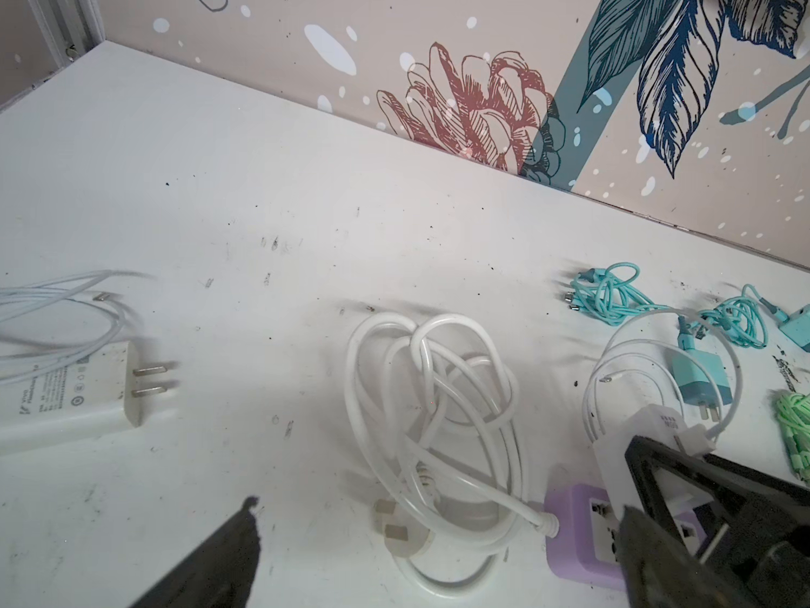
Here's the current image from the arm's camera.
The white plug @ (79, 402) — how far ahead of the fingertips along the approach axis?
Something like 8.7 cm.

to reach the white plug @ (79, 402) do the jaws go right? Yes or no?
no

